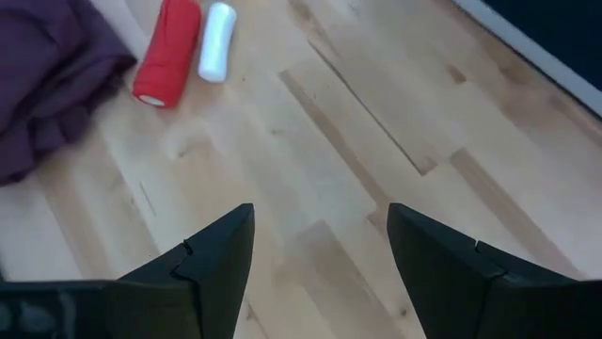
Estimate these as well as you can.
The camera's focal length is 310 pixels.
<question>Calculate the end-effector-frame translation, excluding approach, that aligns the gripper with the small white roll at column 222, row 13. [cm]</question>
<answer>left: 8.4 / up: 9.3</answer>
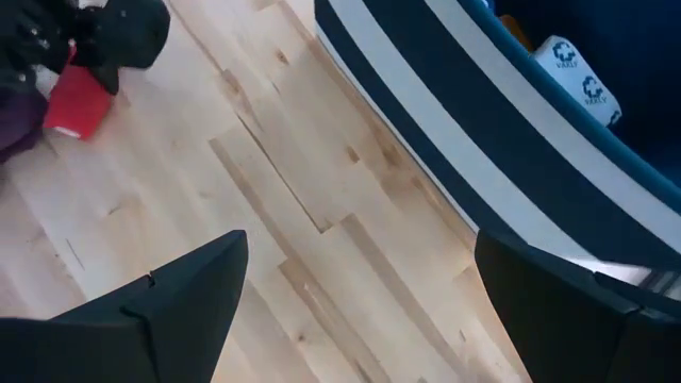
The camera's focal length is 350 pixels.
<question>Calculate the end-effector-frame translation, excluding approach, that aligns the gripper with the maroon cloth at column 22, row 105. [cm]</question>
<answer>left: 31.2 / up: 1.8</answer>
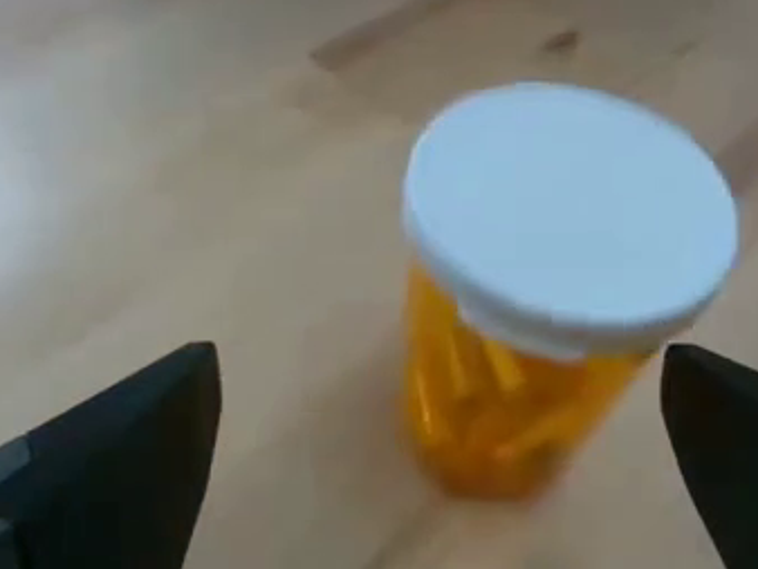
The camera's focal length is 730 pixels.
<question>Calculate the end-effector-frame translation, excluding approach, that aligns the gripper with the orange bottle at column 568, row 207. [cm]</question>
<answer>right: 1.5 / up: 2.8</answer>
